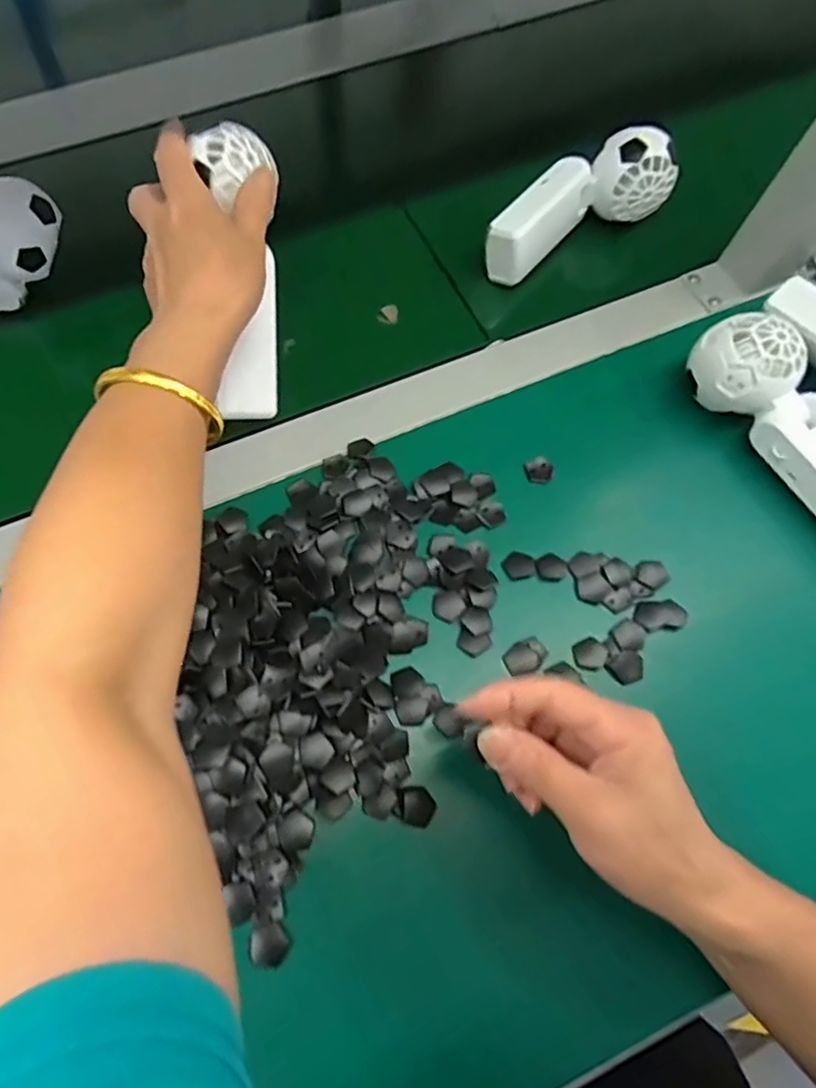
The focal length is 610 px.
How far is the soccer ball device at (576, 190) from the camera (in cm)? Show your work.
Opposite edges: (485, 251), (674, 151)
Physical span ≈ 16.1 cm
Span in pixels = sqrt((674 - 485)^2 + (251 - 151)^2) = 214 px
Distance = focal length * physical span / span in pixels = 610 * 16.1 / 214 = 45.9 cm
